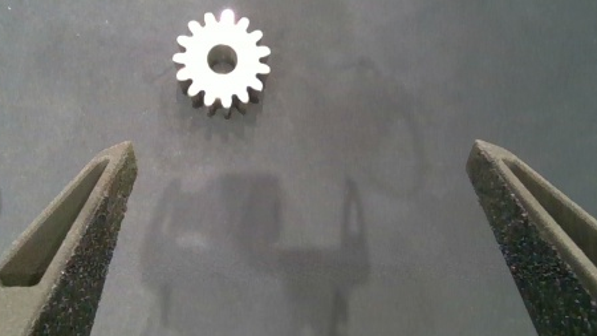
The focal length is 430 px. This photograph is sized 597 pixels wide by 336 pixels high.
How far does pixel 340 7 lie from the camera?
0.264 meters

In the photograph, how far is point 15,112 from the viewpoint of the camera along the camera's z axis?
228 mm

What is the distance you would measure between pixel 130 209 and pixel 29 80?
0.301 feet

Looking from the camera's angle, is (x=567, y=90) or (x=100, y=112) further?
(x=567, y=90)

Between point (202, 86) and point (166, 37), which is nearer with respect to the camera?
point (202, 86)

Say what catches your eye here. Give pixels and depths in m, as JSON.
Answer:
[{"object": "larger gear", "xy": [222, 60], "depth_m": 0.241}]

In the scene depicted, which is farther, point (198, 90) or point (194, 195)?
point (194, 195)

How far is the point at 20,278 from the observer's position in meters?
0.076

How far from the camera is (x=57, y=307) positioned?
7.4 cm

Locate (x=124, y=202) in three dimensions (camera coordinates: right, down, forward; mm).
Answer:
(-49, 10, 116)

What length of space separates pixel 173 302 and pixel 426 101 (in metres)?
0.193

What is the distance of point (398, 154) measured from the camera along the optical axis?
26.8 centimetres

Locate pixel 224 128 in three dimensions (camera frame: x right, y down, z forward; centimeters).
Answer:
(-4.3, -2.3, 24.9)

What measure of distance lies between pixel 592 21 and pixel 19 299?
13.64 inches

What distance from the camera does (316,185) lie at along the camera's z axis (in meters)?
0.258

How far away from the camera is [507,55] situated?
283 mm

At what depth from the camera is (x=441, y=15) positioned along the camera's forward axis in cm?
27.5

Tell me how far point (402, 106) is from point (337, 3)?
0.074 m
